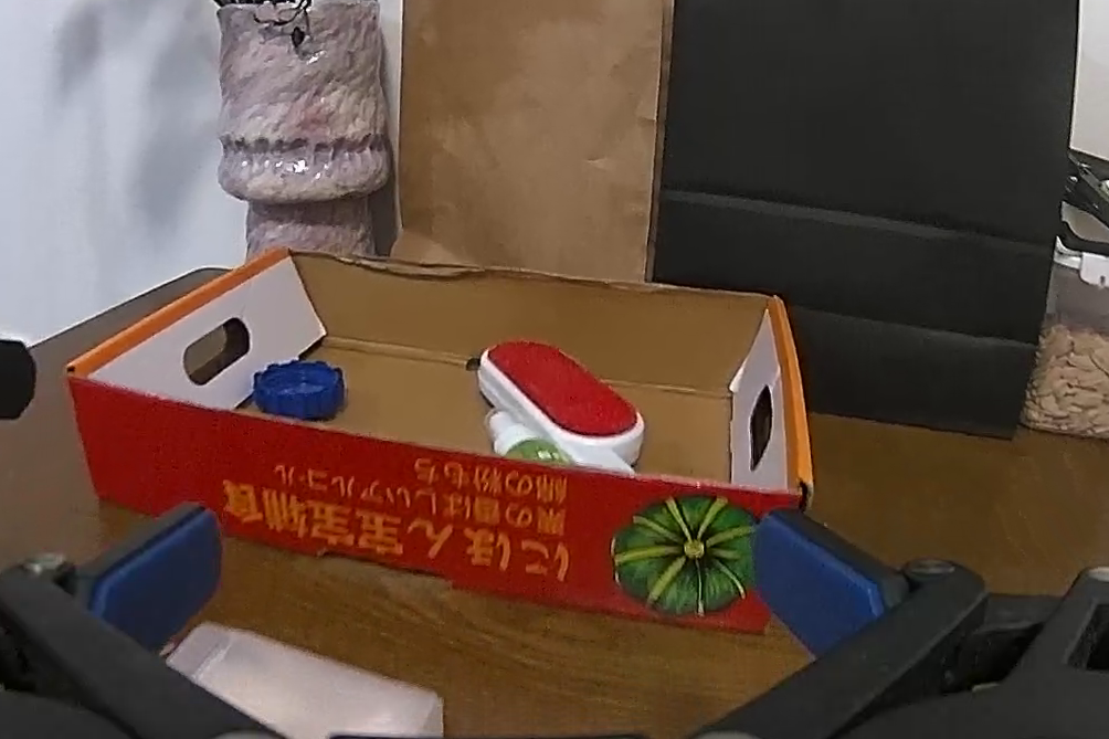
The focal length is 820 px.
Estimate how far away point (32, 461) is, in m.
0.406
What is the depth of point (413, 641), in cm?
29.8
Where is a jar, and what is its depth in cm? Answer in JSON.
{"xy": [1097, 362], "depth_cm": 42.1}
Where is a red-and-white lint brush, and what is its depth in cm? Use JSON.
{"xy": [563, 412], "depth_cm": 41.8}
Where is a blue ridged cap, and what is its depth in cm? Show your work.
Position in the image: (298, 390)
Opposite edges: (252, 385), (346, 394)
Span in the image = sqrt((346 - 252)**2 + (394 - 385)**2) = 94 px
Physical span ~ 5.5 cm
Depth = focal length * physical span / span in the image = 820 * 5.5 / 94 = 48.0 cm
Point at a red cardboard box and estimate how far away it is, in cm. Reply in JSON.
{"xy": [445, 517], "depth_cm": 31.4}
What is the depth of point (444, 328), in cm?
53.9
